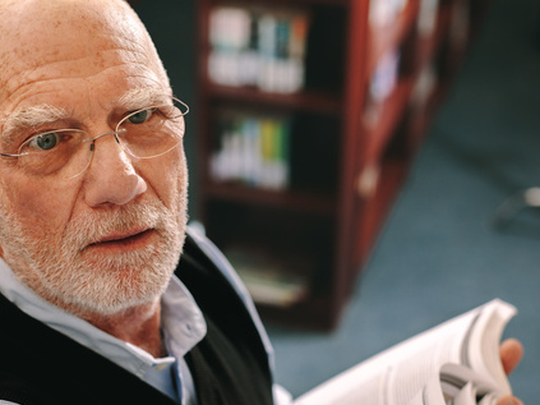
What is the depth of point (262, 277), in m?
3.156
